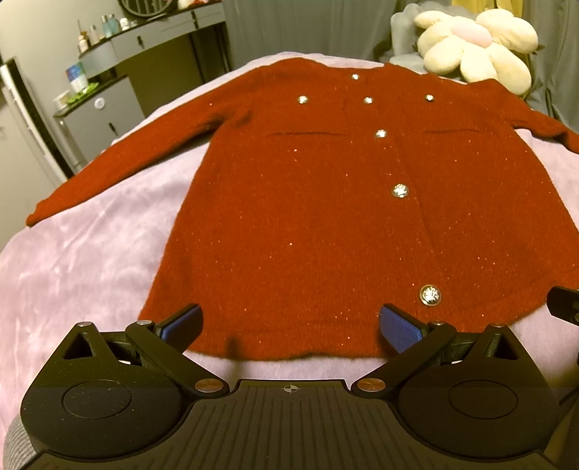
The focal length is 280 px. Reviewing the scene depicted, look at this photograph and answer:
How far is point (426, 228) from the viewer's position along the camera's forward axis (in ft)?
0.696

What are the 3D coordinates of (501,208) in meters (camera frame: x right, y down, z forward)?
(0.216, -0.029, 0.218)

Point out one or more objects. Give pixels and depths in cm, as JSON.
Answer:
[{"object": "red cardigan", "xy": [326, 217], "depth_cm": 23.6}]

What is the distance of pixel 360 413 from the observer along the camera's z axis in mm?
50

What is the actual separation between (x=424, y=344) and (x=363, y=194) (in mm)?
187

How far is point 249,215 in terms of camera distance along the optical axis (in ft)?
0.824

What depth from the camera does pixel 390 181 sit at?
0.832 feet

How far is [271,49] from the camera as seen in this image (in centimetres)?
133.6

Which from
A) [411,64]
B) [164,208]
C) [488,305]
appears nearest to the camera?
[488,305]

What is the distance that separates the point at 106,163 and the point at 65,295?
238 mm

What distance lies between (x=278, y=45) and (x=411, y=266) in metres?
1.572

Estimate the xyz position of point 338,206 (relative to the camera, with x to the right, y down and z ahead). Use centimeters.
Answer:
(4.4, -2.5, 24.2)

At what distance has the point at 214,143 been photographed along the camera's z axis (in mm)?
323

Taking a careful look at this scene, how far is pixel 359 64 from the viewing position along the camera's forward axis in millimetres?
541

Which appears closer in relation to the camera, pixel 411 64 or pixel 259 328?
pixel 259 328

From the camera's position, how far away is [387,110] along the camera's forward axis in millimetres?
355

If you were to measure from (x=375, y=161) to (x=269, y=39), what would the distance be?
1.478m

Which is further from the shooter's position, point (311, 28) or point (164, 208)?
point (311, 28)
